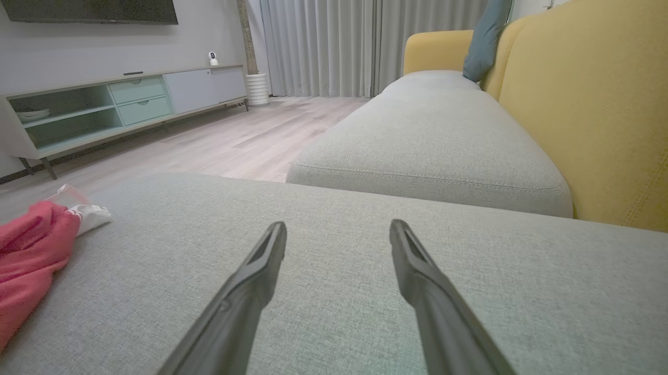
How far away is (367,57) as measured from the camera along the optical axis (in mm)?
3232

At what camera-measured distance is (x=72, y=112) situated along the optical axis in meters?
1.576

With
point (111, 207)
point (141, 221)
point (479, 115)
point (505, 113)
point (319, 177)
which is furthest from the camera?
point (505, 113)

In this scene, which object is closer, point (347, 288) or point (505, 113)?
point (347, 288)

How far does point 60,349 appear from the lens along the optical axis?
0.162 metres

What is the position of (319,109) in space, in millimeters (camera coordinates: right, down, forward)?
(-163, -1096, 2842)

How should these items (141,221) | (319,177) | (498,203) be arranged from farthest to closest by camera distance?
(319,177), (498,203), (141,221)

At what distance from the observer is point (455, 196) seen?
44.9 cm

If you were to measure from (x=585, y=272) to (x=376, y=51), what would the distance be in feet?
11.999

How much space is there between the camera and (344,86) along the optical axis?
3537 mm

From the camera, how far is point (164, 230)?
0.278m

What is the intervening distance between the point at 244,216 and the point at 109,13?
2609mm

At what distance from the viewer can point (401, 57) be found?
315.4cm

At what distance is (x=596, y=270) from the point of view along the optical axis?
194mm

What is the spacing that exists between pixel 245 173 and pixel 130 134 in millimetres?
1662

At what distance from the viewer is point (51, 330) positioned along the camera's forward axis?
0.571 feet

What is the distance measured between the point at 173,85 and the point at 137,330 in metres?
2.518

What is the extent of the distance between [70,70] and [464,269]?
2.674 metres

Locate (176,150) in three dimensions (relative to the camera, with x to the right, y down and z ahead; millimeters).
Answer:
(-1126, -417, 1820)

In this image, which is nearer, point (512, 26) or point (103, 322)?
point (103, 322)

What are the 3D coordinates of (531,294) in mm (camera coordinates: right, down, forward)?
(137, 60, 176)

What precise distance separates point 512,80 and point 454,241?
1.101 metres

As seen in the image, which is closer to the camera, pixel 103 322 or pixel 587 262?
pixel 103 322
